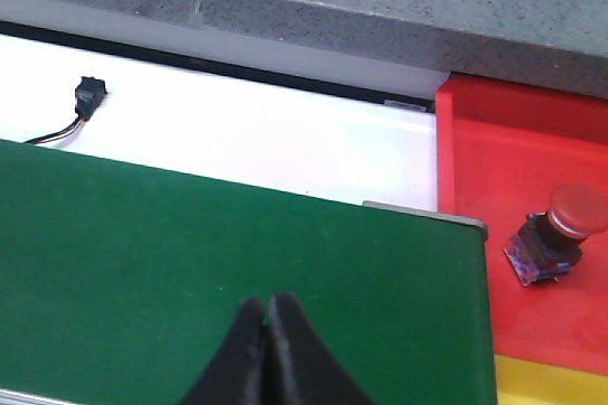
If this photo were printed and then turned round through a full circle, which side would the red button at (581, 213) be on, left or right?
right
The red button at (581, 213) lands on which side, left or right, if the image is flipped side-to-side?
left
